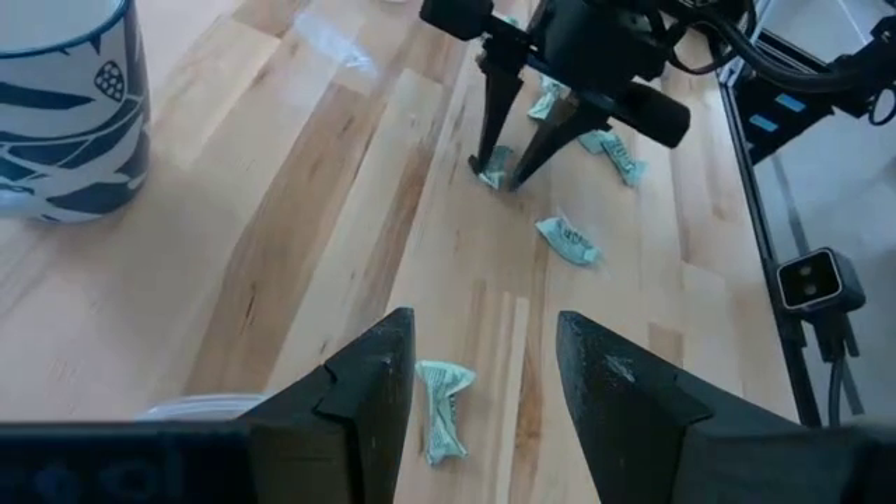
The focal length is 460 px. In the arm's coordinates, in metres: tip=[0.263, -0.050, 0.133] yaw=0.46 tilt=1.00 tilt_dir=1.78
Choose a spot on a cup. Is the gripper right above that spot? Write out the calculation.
Cup: pixel (73, 63)
Going straight down, the gripper lands at: (368, 451)
Offset right in the picture ≈ -0.131 m
Offset up in the picture ≈ 0.092 m
Picture right, in the arm's axes = (cos(yaw), sin(yaw)) = (cos(0.46), sin(0.46)) = (0.896, 0.444)
Picture up, in the arm's axes = (-sin(yaw), cos(yaw)) = (-0.444, 0.896)
Move = offset right × picture right + offset up × picture up = -0.131 × (0.896, 0.444) + 0.092 × (-0.444, 0.896) = (-0.158, 0.024) m
Target = tip + move = (0.263, -0.050) + (-0.158, 0.024) = (0.105, -0.026) m
Distance to move = √((-0.158)² + 0.024²) = 0.160 m
Lined up (within 0.02 m)? 0.160 ≥ 0.02, so no
